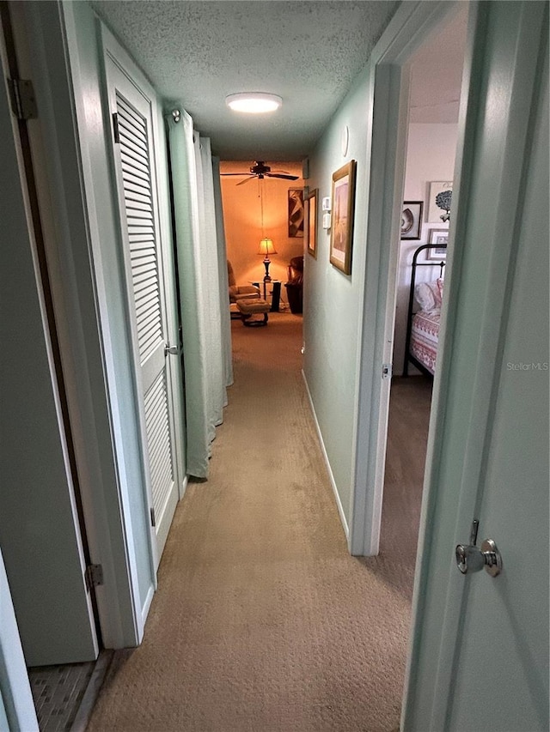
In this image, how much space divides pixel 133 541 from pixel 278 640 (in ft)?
2.20

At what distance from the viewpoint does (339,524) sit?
2.32 metres

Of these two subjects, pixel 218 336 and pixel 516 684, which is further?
pixel 218 336

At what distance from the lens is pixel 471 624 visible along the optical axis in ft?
3.00

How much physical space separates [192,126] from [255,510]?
7.03 feet

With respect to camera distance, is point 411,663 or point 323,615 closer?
point 411,663

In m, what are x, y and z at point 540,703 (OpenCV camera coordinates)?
(0.40, 0.51, 0.67)

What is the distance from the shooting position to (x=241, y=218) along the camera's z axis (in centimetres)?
777

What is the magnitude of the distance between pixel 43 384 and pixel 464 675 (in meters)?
1.27

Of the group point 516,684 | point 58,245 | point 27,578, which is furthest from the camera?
point 27,578

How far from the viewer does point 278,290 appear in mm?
7828

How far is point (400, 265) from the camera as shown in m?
4.39

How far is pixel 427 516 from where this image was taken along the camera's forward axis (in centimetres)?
109

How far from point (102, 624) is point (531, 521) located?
5.10 feet

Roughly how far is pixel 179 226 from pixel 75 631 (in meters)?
1.87

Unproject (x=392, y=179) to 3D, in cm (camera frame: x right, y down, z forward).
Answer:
(43, -69, 164)

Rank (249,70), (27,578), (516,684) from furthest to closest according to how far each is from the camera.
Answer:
(249,70) → (27,578) → (516,684)

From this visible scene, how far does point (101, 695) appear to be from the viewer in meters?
1.48

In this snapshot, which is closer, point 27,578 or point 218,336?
point 27,578

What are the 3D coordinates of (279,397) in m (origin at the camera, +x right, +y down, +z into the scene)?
(0.04, 0.29, 4.03)

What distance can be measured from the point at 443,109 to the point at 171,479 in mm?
3294

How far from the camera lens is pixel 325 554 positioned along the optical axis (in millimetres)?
2113

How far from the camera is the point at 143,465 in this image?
1.74 meters
